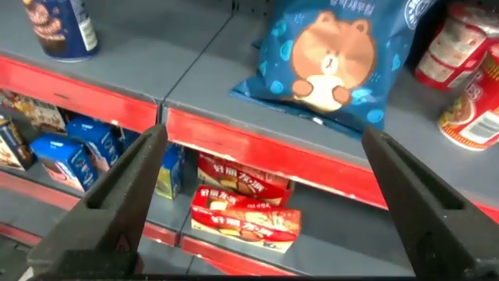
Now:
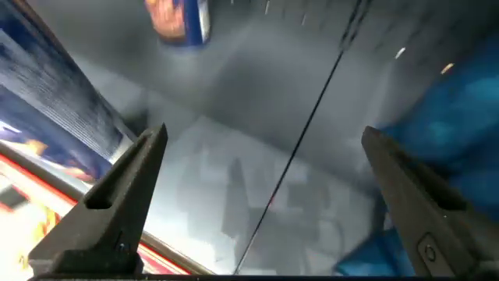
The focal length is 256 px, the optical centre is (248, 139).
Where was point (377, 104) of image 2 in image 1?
[258, 31]
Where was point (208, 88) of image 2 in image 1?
[144, 20]
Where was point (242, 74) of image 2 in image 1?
[168, 15]
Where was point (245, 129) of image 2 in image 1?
[172, 38]
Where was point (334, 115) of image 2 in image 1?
[231, 35]
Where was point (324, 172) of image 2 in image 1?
[225, 56]
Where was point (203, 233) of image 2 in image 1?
[143, 79]
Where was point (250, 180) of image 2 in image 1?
[176, 58]
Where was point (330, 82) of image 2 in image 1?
[228, 21]
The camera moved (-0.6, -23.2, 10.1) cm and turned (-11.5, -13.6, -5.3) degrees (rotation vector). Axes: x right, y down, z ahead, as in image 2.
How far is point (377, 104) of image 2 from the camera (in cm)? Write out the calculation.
In image 1: (258, 31)
Lens distortion: small
Without the rotation = (258, 31) rotated by (11.5, 13.6, 5.3) degrees = (340, -39)
Shift in y = -39 − 104 = -143 px
Pixels from centre = -39 − 139 = -178 px
Depth = (focal length × move down − pixels from centre × move ahead) / shift = (256 × (-23.2) − (-178) × 10.1) / (-143) = (-5939.2 − (-1797.8)) / (-143) = -4141.4 / (-143) = 29.0 cm
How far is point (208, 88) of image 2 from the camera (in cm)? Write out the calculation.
In image 1: (144, 20)
Lens distortion: small
Without the rotation = (144, 20) rotated by (11.5, 13.6, 5.3) degrees = (216, -47)
Shift in y = -47 − 88 = -135 px
Pixels from centre = -47 − 139 = -186 px
Depth = (focal length × move down − pixels from centre × move ahead) / shift = (256 × (-23.2) − (-186) × 10.1) / (-135) = (-5939.2 − (-1878.6)) / (-135) = -4060.6 / (-135) = 30.1 cm
